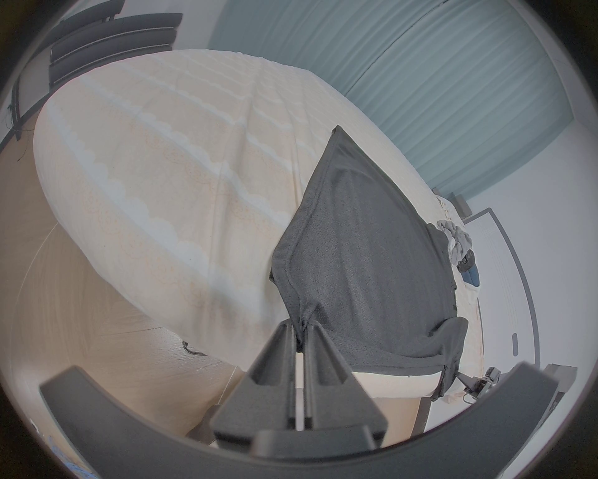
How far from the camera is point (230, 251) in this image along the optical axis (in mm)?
113

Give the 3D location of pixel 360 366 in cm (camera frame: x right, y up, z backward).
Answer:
(6.3, -12.6, -12.9)

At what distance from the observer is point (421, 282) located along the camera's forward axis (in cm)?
25.4

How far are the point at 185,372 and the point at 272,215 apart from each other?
510mm

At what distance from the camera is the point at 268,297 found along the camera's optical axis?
11.6cm

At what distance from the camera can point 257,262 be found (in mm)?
122

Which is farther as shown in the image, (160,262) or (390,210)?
(390,210)

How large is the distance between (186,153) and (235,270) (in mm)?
116

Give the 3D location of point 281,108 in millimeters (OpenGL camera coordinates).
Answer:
(-29, 245, -251)

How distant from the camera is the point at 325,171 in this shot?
22.5 cm

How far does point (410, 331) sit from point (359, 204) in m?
0.206

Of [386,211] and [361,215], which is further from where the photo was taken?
[386,211]

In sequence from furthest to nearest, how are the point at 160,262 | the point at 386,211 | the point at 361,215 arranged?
the point at 386,211 → the point at 361,215 → the point at 160,262

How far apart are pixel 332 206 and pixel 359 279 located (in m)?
0.091

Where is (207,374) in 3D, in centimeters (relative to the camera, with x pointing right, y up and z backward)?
(-25.6, -38.4, -33.8)

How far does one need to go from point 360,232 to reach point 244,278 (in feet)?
0.512

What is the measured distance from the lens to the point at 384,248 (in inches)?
8.75

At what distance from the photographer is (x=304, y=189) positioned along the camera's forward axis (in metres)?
0.190

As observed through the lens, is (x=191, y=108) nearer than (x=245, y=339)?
No

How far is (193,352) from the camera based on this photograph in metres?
0.345

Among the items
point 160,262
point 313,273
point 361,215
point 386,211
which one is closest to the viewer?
point 160,262

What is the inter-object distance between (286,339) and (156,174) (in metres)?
0.149

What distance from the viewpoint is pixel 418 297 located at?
23.0 cm
